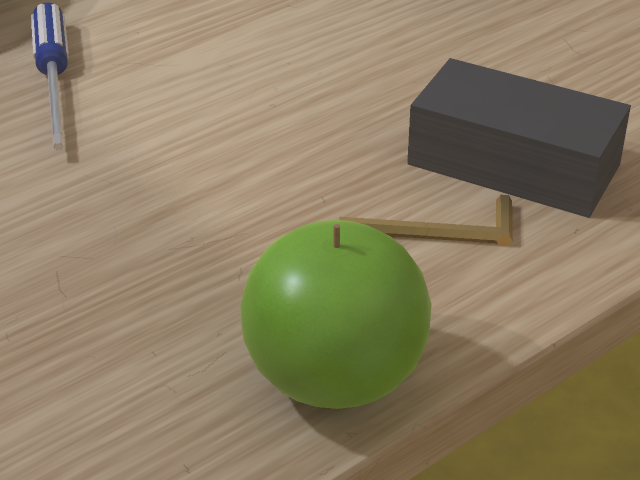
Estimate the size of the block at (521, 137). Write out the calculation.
True size ~ 11.2 cm
Edges: (410, 109), (619, 163)
Size in the image = sqrt((619 - 410)**2 + (163 - 109)**2) = 216 px
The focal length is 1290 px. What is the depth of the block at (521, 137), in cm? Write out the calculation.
Depth = focal length * true size / size in the image = 1290 * 11.2 / 216 = 66.9 cm
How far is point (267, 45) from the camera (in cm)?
77.3
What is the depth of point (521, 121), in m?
0.64
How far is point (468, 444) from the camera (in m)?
1.43
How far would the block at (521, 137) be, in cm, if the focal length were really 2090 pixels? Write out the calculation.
Depth = focal length * true size / size in the image = 2090 * 11.2 / 216 = 108.4 cm
